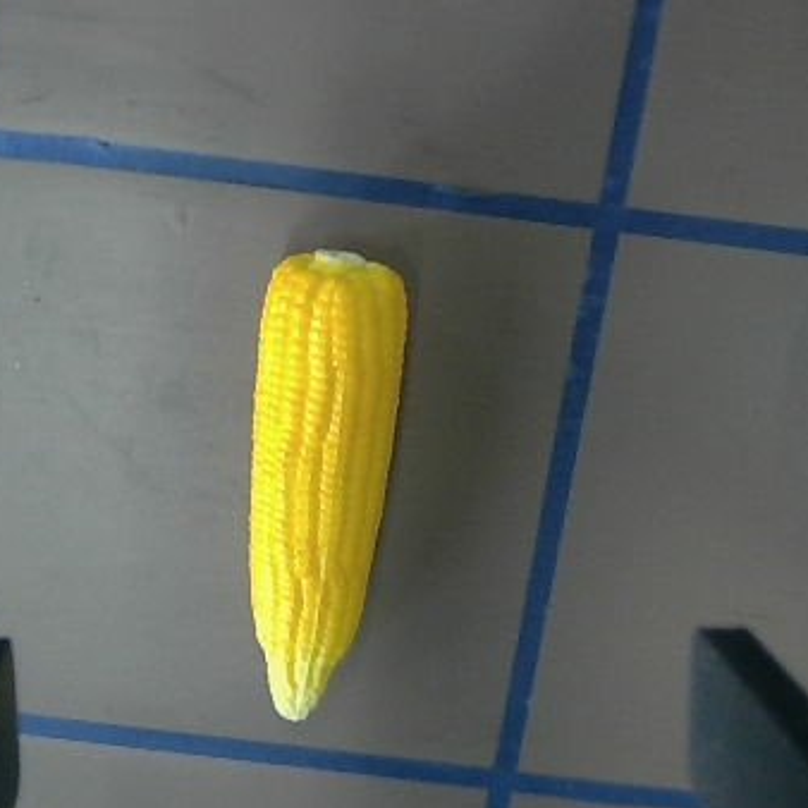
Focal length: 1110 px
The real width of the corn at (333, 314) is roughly 0.047 m.
